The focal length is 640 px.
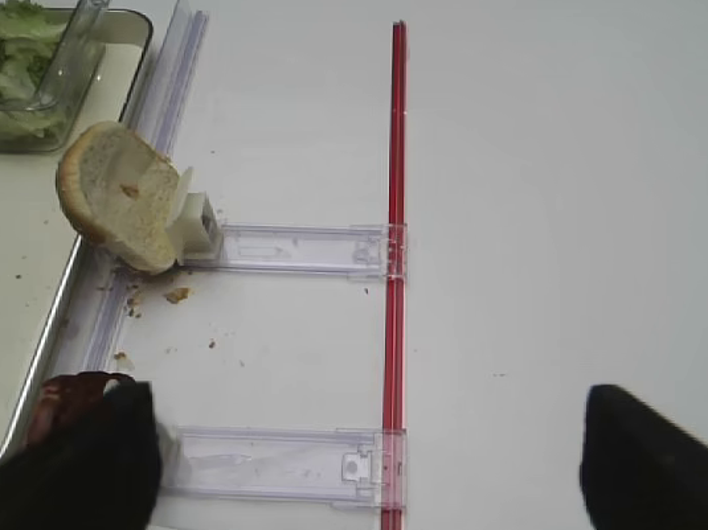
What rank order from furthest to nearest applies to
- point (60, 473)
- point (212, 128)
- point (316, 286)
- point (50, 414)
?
point (212, 128), point (316, 286), point (50, 414), point (60, 473)

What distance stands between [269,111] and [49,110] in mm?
144

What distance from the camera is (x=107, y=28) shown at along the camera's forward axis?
500 millimetres

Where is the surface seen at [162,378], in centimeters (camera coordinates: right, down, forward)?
(-10.5, 6.2, 35.9)

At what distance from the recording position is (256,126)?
18.36 inches

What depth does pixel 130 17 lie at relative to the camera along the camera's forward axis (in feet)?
1.626

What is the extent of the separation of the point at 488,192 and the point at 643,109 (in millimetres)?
145

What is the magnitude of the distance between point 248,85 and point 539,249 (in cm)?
24.9

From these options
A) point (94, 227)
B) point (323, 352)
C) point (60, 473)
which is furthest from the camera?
point (323, 352)

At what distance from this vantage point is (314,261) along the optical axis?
0.401 meters

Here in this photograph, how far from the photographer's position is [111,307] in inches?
15.14

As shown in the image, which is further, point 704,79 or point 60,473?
point 704,79

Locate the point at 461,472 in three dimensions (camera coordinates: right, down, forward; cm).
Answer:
(5.4, 10.5, 32.9)

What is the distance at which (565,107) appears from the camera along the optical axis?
0.473m

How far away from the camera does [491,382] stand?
1.167 ft

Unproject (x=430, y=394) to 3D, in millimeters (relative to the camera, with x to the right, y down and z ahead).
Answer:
(42, 71, 352)

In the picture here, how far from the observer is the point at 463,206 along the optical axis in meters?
0.423

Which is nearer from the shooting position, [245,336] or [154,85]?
[245,336]

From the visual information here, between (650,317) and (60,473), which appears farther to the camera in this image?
(650,317)

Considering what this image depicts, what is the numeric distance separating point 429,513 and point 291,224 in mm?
194

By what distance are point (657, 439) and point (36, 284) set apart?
377 millimetres

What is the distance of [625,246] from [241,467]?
0.265 metres

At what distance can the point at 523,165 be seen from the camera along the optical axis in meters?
0.442
